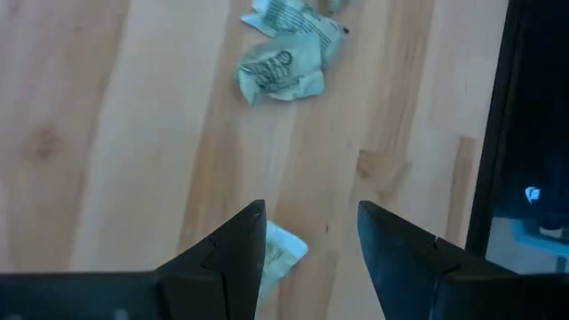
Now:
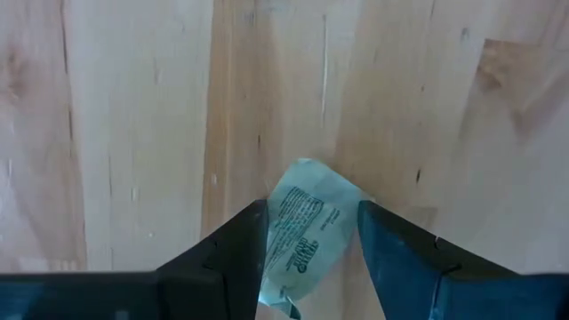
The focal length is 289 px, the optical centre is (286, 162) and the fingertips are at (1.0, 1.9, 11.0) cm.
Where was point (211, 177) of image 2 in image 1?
[187, 227]
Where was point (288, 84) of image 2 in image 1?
[248, 168]
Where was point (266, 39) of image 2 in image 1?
[236, 139]
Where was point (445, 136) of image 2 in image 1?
[341, 205]
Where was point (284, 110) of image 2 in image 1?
[244, 185]
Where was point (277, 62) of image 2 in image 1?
[242, 154]
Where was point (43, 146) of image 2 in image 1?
[52, 196]
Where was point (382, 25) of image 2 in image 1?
[305, 138]
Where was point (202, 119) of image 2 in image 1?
[186, 186]
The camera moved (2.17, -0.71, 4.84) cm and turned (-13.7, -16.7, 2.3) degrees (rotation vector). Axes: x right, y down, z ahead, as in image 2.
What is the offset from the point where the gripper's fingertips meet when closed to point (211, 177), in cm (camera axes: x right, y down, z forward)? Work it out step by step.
Match in image 1: (187, 227)
Lens distortion: small
Corrected for the turn = (187, 227) rotated by (13.7, 16.7, -2.3) degrees = (278, 157)
Disparity in x = 278 - 211 = 67 px
Pixels from centre = 278 - 286 = -8 px
Depth = (focal length * move right - pixels from centre * move ahead) / disparity = (289 * 2.17 - (-8) * 4.84) / 67 = (627.13 - (-38.72)) / 67 = 665.85 / 67 = 9.9 cm
Right of the camera = (x - centre x) * depth / focal length = (211 - 286) * 9.9 / 289 = -2.6 cm
Down from the camera = (y - centre y) * depth / focal length = (177 - 162) * 9.9 / 289 = 0.5 cm
Offset = (right, down, depth) - fingertips = (-2.6, 0.5, 9.9) - (1.0, 1.9, 11.0) = (-3.6, -1.4, -1.1) cm
Between the fingers? maybe
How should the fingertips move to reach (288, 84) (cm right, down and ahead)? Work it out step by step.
Match in image 1: (248, 168)
Lens distortion: small
Corrected for the turn = (248, 168) rotated by (13.7, 16.7, -2.3) degrees = (332, 97)
Disparity in x = 332 - 288 = 44 px
Pixels from centre = 332 - 286 = 46 px
Depth = (focal length * move right - pixels from centre * move ahead) / disparity = (289 * 2.17 - 46 * 4.84) / 44 = (627.13 - 222.64) / 44 = 404.49 / 44 = 9.2 cm
Right of the camera = (x - centre x) * depth / focal length = (288 - 286) * 9.2 / 289 = 0.1 cm
Down from the camera = (y - centre y) * depth / focal length = (84 - 162) * 9.2 / 289 = -2.5 cm
Offset = (right, down, depth) - fingertips = (0.1, -2.5, 9.2) - (1.0, 1.9, 11.0) = (-0.9, -4.4, -1.8) cm
Between the fingers? no
